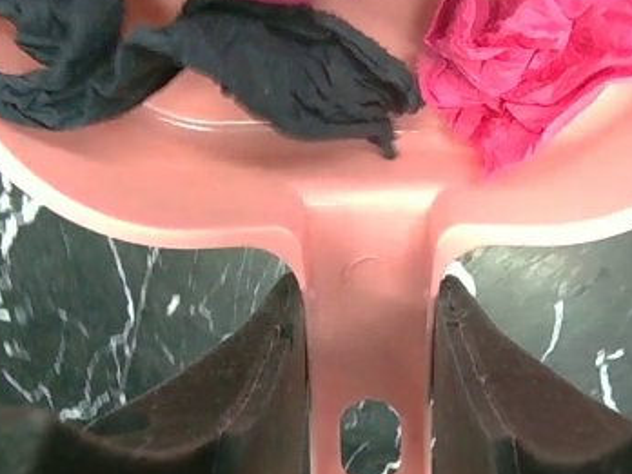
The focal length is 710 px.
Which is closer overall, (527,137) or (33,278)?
(527,137)

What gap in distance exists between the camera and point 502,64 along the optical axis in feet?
0.414

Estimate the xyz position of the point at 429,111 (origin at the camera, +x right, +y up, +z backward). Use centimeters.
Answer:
(2.3, 2.5, -14.0)

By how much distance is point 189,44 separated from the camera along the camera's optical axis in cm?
12.6

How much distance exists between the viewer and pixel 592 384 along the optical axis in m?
0.322

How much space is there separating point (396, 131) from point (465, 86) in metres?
0.017

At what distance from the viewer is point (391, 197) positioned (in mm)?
131

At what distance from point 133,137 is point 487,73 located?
0.226 ft

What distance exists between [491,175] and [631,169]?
2.5 cm

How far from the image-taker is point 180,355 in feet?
1.097

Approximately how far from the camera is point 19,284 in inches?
13.00

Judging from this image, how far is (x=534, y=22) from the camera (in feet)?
0.396

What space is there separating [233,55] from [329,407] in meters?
0.071

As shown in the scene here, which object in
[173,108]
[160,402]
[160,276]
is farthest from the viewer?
[160,276]

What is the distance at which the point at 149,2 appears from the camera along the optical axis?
0.440 ft

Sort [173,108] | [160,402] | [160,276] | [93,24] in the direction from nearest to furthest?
[160,402] → [93,24] → [173,108] → [160,276]

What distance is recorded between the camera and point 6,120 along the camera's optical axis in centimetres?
12.5

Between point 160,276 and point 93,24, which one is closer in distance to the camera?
point 93,24

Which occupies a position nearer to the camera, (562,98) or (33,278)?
(562,98)

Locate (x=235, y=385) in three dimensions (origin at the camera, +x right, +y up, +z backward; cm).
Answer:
(-1.0, -1.8, -8.9)

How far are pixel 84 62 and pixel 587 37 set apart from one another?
0.294 ft

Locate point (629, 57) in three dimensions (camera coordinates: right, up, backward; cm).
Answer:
(5.5, 3.1, -11.9)

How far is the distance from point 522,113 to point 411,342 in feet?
0.161
